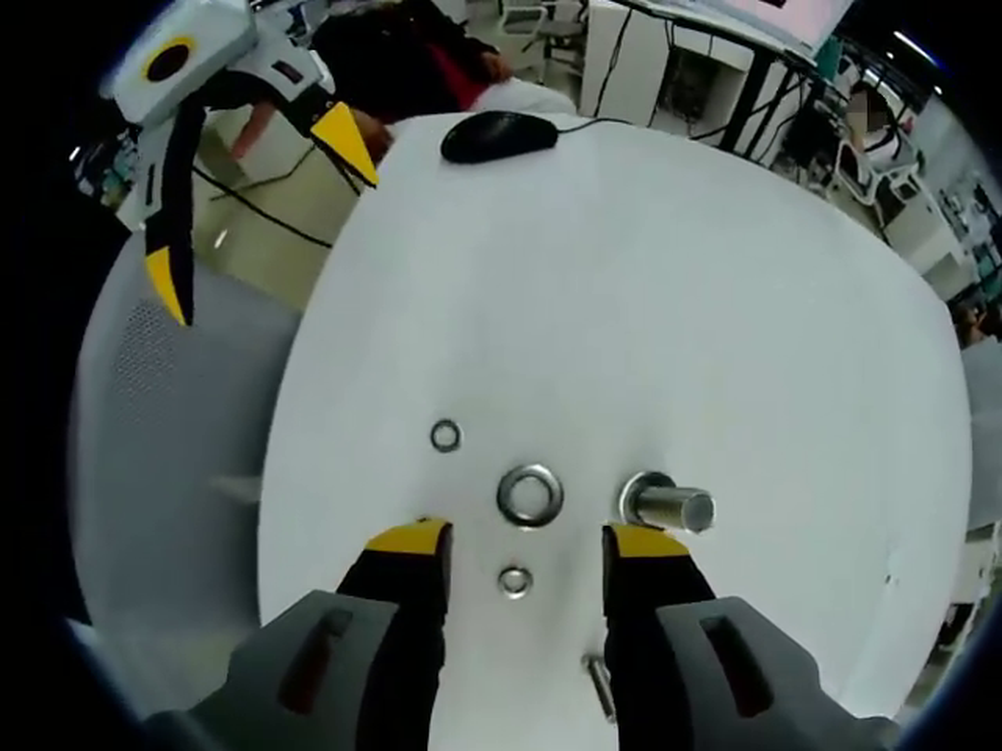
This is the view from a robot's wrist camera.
Swinging the camera left or right: which one points it more at the large bolt seen at (666, 507)?

right

Does a rightward nudge carry the large bolt seen at (666, 507) away from the centre or toward the centre of the image?

away from the centre

